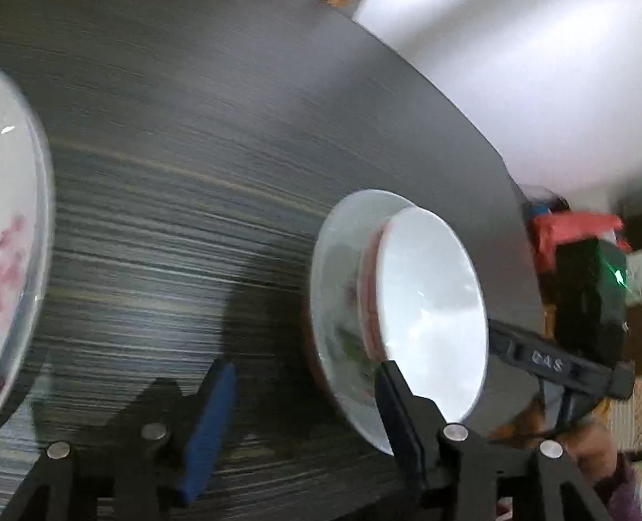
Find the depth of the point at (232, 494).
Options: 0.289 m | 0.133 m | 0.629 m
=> 0.133 m
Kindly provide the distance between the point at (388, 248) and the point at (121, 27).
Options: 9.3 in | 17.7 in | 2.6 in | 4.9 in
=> 9.3 in
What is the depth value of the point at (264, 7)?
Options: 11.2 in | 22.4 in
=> 11.2 in
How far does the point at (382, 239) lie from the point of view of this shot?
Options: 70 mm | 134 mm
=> 134 mm
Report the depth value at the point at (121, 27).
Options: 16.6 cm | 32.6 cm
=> 16.6 cm
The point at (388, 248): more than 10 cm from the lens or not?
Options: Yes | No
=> Yes
